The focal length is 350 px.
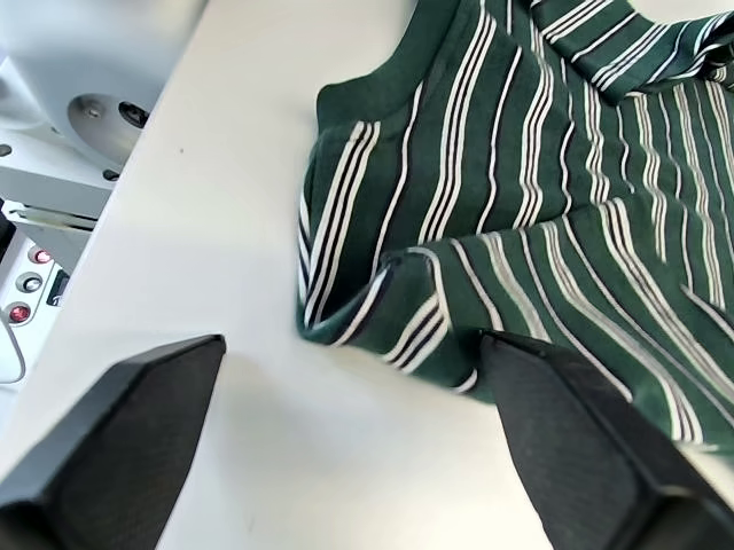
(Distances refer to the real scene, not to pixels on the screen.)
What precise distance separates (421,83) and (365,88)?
29 mm

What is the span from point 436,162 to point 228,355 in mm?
101

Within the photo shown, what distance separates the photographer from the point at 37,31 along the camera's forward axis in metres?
0.139

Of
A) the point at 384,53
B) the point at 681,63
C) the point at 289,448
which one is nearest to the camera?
the point at 289,448

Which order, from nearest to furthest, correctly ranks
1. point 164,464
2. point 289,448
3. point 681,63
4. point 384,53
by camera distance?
point 164,464 < point 289,448 < point 384,53 < point 681,63

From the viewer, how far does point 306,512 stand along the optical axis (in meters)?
0.097

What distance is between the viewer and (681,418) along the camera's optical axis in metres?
0.130

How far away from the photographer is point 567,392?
64 millimetres

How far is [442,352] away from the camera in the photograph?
0.348ft

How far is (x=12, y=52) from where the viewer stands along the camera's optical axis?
147mm

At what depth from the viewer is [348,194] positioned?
0.116m

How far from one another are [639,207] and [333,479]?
185mm

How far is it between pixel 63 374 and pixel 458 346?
0.108m

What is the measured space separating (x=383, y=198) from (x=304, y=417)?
7.6 cm

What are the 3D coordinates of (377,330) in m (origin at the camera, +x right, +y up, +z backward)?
(0.004, -0.009, -0.102)

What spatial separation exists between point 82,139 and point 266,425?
206 mm

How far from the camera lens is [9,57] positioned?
0.493ft

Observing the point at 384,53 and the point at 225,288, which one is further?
the point at 384,53

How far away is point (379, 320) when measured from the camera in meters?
0.101

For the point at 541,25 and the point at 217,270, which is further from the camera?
the point at 541,25

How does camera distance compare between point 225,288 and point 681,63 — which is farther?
point 681,63

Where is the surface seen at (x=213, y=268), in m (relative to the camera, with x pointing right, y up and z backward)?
(-0.046, 0.010, -0.106)

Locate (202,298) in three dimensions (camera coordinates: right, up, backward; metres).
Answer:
(-0.048, 0.001, -0.104)
